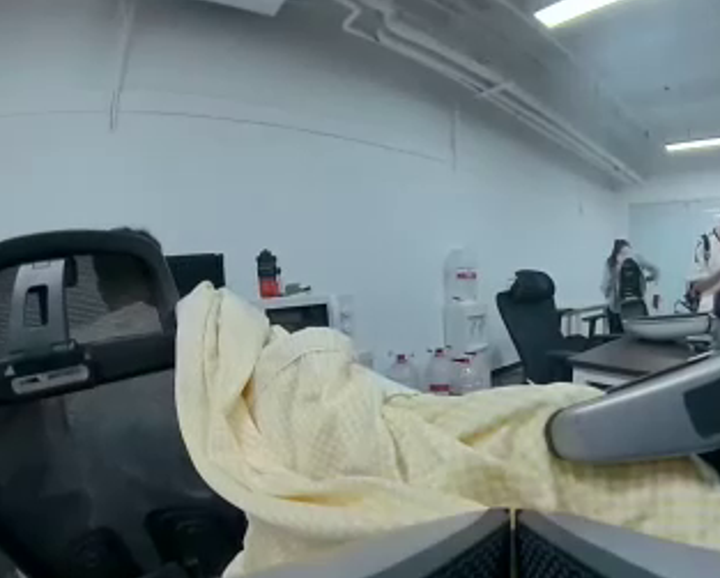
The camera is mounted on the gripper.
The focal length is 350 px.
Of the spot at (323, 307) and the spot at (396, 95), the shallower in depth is the spot at (323, 307).
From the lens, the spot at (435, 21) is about 9.0 feet away.
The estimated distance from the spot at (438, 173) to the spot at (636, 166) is 13.2 feet.
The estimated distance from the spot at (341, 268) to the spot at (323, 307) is 3.8 feet.
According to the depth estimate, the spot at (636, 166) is 14.4 feet from the camera.
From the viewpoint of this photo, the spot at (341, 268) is 8.9 feet away.
